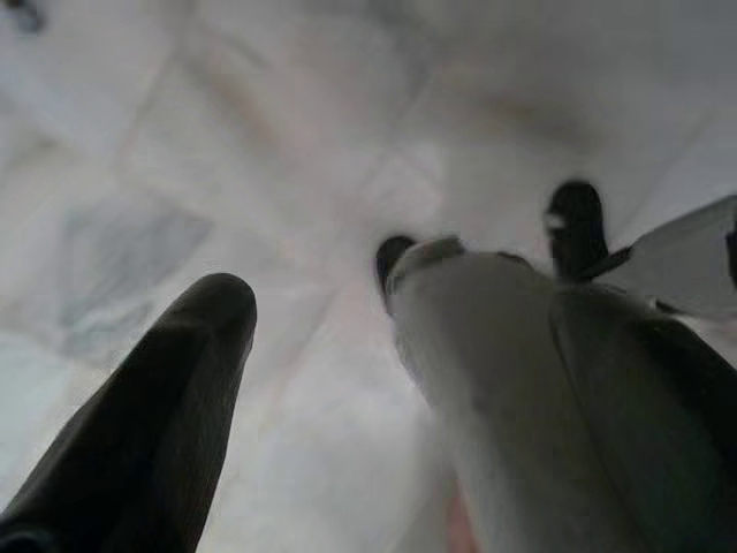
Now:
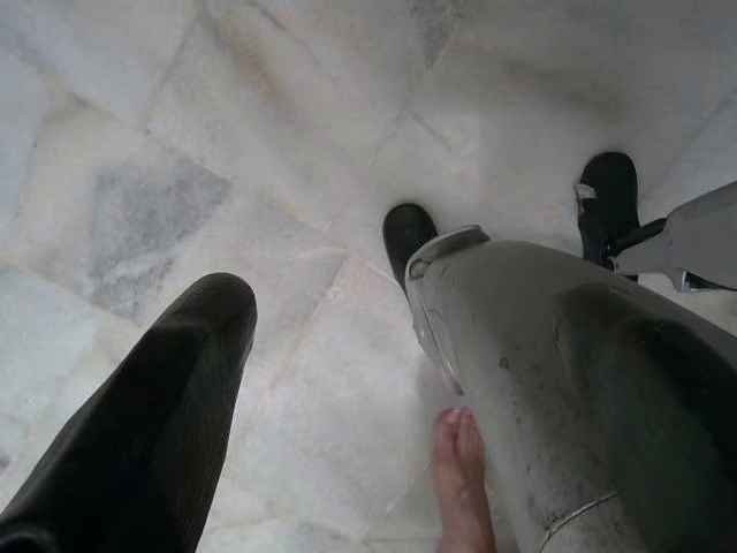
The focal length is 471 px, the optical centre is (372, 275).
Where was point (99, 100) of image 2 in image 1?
[69, 140]
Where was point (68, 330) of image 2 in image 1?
[35, 384]
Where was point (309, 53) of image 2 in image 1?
[291, 90]
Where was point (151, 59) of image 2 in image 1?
[125, 97]
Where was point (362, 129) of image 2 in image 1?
[347, 165]
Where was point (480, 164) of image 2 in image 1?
[467, 196]
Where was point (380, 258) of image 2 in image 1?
[370, 294]
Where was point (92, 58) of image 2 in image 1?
[61, 96]
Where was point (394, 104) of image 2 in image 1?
[379, 139]
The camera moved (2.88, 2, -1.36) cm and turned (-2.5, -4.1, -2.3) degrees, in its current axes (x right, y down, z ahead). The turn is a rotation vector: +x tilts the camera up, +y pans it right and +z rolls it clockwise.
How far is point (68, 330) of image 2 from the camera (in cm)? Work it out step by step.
Match in image 1: (35, 384)
Lens distortion: small
With the camera's turn undone = (35, 384) rotated by (2.5, 4.1, 2.3) degrees = (83, 346)
Shift in y = 346 - 330 = 16 px
Pixels from centre = 346 - 275 = 71 px
Depth = (focal length * move down - pixels from centre * move ahead) / shift = (471 * 2 - 71 * (-1.36)) / 16 = (942 - (-96.56)) / 16 = 1038.56 / 16 = 64.9 cm
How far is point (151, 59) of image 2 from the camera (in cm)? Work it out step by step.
Match in image 1: (125, 97)
Lens distortion: small
With the camera's turn undone = (125, 97) rotated by (2.5, 4.1, 2.3) degrees = (170, 71)
Shift in x = 170 - 151 = 19 px
Pixels from centre = 170 - 372 = -202 px
Depth = (focal length * move right - pixels from centre * move ahead) / shift = (471 * 2.88 - (-202) * (-1.36)) / 19 = (1356.48 - 274.72) / 19 = 1081.76 / 19 = 56.9 cm
